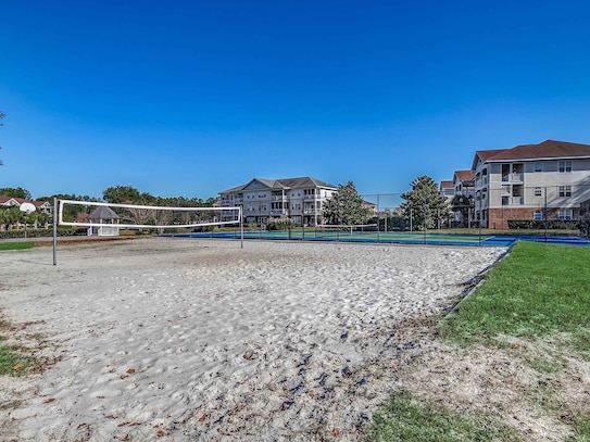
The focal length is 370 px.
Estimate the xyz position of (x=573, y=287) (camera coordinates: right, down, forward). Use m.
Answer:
(4.42, 1.06, 5.69)

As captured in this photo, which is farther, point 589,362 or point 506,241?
point 506,241

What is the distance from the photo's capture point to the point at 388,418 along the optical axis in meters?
2.24

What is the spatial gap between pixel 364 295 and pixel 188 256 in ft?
29.3

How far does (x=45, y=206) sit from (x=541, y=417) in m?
65.8

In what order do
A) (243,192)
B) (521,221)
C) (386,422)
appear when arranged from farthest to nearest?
(243,192), (521,221), (386,422)

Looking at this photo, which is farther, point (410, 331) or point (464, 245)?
point (464, 245)

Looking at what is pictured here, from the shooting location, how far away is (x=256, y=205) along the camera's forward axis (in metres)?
59.7

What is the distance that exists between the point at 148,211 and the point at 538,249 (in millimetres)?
32082

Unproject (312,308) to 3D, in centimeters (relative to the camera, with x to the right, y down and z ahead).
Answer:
(25, 127, 527)

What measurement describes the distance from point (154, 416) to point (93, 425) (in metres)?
0.36

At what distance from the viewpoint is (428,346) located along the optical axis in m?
3.46

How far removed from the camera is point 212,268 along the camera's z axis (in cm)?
999

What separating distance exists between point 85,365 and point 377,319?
321 cm

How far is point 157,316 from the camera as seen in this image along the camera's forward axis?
5.07m

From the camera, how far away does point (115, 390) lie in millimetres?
2876

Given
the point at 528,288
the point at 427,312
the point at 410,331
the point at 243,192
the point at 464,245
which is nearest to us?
the point at 410,331

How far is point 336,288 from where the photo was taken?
22.4 ft

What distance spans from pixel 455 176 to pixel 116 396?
59.6 m

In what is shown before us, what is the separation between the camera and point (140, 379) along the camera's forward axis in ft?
10.0

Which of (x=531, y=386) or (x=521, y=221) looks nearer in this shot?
(x=531, y=386)

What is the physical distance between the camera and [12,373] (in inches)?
125

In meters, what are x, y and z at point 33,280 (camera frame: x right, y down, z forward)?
(-5.93, 1.36, 8.42)
